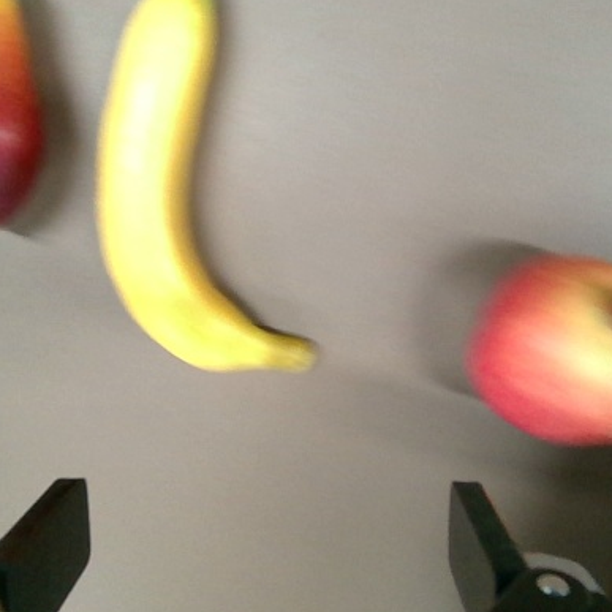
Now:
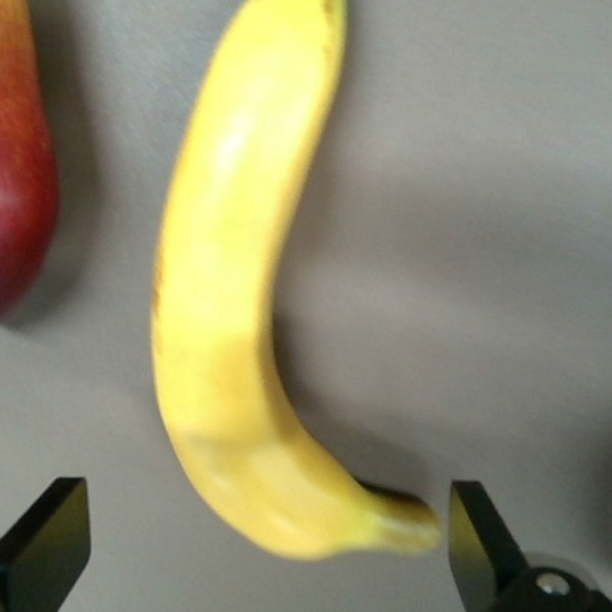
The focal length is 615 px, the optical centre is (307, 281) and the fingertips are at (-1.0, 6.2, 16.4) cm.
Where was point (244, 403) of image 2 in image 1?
[163, 261]
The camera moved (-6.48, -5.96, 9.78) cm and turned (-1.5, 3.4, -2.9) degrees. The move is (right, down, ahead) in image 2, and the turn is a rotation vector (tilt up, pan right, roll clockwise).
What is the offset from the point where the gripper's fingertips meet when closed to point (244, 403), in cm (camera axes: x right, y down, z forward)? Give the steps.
Match in image 1: (163, 261)
Lens distortion: small
Corrected for the turn = (163, 261) rotated by (1.5, -3.4, 2.9) degrees = (125, 236)
Shift in y = 236 − 403 = -167 px
Pixels from centre = 236 − 281 = -45 px
Depth = (focal length × move down − pixels from centre × move ahead) ÷ shift = (615 × (-5.96) − (-45) × 9.78) ÷ (-167) = (-3665.4 − (-440.1)) ÷ (-167) = -3225.3 ÷ (-167) = 19.3 cm
Right of the camera = (x − centre x) × depth ÷ focal length = (244 − 307) × 19.3 ÷ 615 = -2.0 cm
Down from the camera = (y − centre y) × depth ÷ focal length = (403 − 281) × 19.3 ÷ 615 = 3.8 cm
Offset = (right, down, depth) − fingertips = (-2.0, 3.8, 19.3) − (-1.0, 6.2, 16.4) = (-1.0, -2.4, 2.9) cm
Would the fingertips close on that exact spot? no
